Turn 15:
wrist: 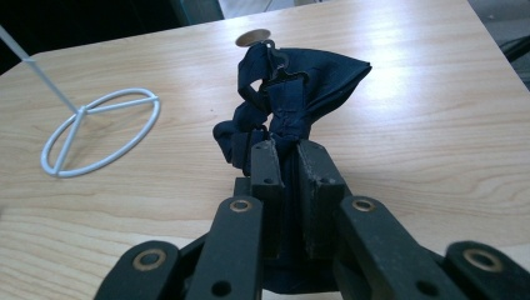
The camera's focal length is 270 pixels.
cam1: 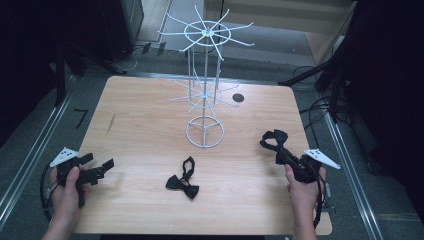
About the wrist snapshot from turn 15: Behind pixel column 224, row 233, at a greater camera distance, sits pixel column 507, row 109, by 12.6 cm.
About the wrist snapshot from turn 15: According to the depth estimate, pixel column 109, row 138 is 28.8 cm from the camera.
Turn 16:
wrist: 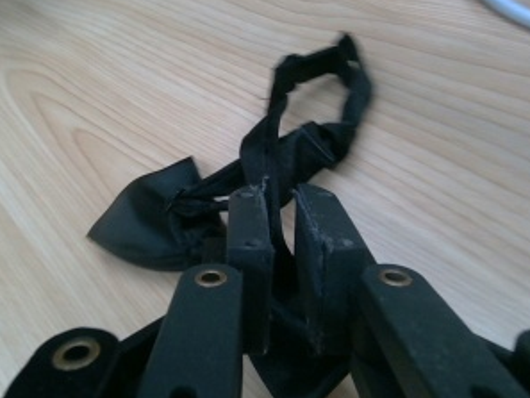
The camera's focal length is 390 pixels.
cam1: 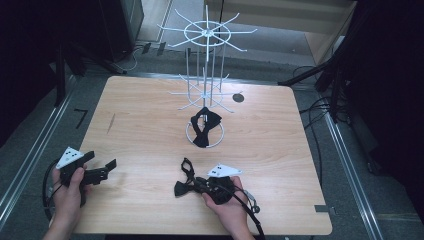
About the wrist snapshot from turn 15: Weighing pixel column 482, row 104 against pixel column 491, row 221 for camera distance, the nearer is pixel column 491, row 221.
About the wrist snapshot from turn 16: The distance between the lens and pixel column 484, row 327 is 10.5 cm.
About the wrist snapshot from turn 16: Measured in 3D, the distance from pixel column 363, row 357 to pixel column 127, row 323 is 8.4 cm.
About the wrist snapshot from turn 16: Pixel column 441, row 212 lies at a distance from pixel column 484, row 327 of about 3.5 cm.
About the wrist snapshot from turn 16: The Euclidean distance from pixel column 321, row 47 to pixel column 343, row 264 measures 12.9 cm.
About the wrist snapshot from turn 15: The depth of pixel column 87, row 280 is 17.9 cm.
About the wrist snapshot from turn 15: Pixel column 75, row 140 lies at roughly 30.2 cm from the camera.
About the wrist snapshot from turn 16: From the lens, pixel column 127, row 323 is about 12.6 cm away.
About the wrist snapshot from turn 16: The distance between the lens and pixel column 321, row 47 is 17.6 cm.
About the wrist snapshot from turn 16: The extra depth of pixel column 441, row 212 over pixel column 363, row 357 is 5.2 cm.
